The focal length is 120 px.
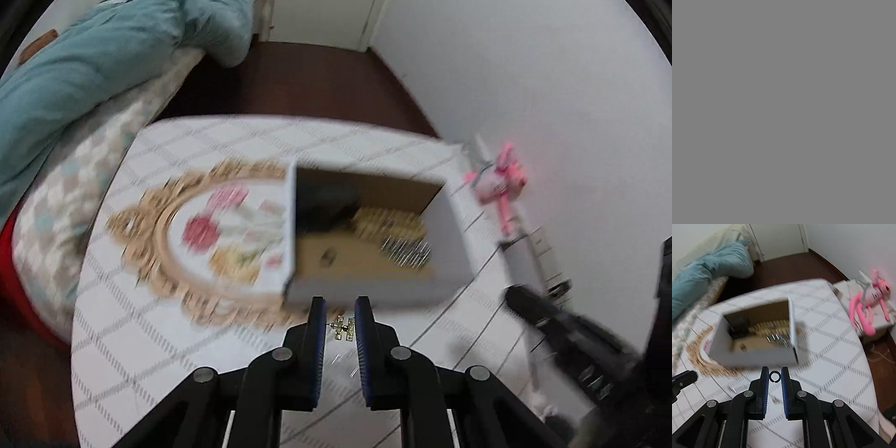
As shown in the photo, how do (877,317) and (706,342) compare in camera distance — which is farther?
(877,317)

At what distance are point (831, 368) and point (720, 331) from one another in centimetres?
25.9

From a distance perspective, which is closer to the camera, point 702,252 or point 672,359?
point 672,359

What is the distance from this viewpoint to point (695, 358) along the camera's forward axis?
303 mm

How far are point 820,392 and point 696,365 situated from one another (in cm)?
34.0

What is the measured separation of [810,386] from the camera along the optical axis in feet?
0.671

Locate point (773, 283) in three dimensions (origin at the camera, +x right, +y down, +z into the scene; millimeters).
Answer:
(-114, -615, 1311)

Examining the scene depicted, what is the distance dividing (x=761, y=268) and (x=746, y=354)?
1.959 metres

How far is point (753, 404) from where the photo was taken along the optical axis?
2.53 inches

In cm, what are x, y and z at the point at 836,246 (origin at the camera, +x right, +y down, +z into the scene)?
(55.8, -91.0, 88.4)

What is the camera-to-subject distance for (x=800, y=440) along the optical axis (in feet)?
0.480

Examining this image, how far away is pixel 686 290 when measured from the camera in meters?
0.427

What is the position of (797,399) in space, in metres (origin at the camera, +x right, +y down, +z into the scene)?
(0.009, 0.040, 0.069)

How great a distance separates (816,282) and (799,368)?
31.2 centimetres

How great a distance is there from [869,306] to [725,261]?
1036mm

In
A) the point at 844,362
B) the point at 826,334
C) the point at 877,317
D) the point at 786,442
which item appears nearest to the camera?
the point at 786,442

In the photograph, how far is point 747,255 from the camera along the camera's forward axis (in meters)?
1.131

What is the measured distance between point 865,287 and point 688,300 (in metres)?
1.037

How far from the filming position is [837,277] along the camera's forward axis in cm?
115.5

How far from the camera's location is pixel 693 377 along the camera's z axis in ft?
0.448

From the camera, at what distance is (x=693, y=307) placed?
493 millimetres

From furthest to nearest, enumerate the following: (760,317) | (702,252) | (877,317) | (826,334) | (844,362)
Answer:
(702,252) → (877,317) → (760,317) → (826,334) → (844,362)

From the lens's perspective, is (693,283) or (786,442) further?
(693,283)
